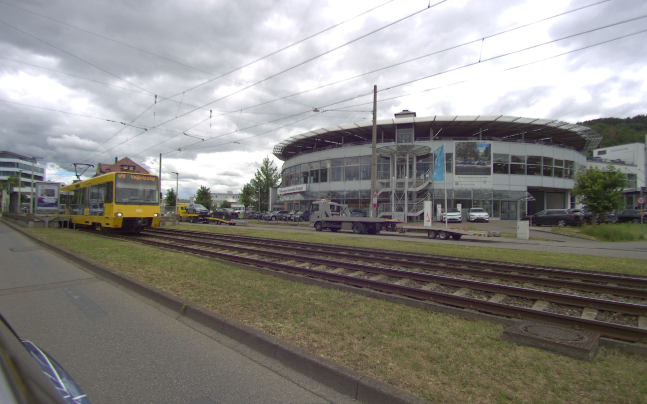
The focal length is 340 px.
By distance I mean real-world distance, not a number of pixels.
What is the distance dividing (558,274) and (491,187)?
35435 millimetres

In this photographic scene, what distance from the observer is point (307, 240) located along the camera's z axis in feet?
55.9

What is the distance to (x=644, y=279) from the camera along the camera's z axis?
25.3 feet

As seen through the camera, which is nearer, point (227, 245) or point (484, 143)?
point (227, 245)

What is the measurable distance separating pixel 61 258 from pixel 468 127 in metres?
44.1

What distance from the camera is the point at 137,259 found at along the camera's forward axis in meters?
10.1

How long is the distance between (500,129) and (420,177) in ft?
38.0

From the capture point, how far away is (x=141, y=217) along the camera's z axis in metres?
19.3

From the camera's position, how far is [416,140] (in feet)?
168

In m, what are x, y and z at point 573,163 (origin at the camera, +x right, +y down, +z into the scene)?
(33.86, -4.82, 44.75)

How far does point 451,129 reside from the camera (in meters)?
43.6

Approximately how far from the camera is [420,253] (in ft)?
39.3

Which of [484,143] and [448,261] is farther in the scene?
[484,143]

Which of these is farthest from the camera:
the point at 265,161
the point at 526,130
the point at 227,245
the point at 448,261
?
the point at 265,161

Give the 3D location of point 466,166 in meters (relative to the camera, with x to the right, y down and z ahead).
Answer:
(17.80, -4.05, 40.53)

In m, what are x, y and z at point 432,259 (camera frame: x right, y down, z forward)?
(3.57, 1.78, 10.54)

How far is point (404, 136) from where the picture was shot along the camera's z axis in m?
49.2

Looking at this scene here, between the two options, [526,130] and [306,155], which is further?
[306,155]

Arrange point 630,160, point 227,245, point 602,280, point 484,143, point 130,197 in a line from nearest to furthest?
1. point 602,280
2. point 227,245
3. point 130,197
4. point 484,143
5. point 630,160

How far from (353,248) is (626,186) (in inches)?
924

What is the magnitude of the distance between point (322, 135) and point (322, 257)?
125ft

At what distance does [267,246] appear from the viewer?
1651cm

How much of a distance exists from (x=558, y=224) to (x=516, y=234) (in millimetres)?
5335
